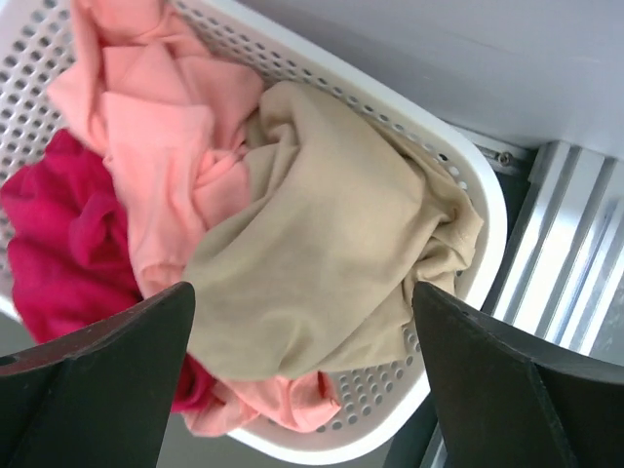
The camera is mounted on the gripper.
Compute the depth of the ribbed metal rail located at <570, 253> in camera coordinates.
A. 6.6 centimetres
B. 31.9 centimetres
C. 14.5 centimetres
B.
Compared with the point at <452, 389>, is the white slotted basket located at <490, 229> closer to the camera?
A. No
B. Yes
A.
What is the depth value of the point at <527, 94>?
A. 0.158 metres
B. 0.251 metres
B.
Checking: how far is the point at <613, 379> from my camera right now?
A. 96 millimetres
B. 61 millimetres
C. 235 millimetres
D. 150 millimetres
B.
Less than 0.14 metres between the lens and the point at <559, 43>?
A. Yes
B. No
B.
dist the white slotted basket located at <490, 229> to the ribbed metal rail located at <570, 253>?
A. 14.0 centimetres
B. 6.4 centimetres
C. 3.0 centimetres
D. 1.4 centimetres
A.
